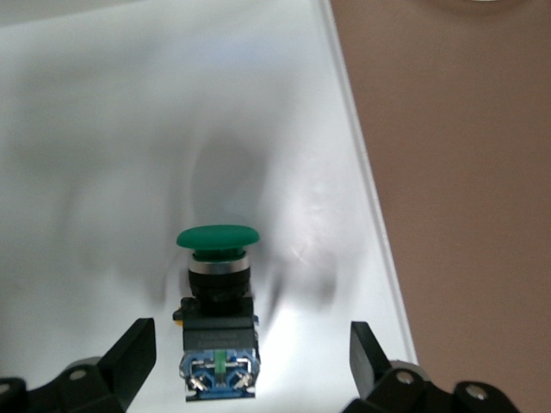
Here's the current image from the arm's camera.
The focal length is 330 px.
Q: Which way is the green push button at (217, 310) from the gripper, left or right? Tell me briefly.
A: Left, as far as I can tell.
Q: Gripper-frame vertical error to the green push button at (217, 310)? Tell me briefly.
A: Jog 1.4 cm up.
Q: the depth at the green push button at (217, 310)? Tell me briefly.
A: It's roughly 15.3 cm from the lens.
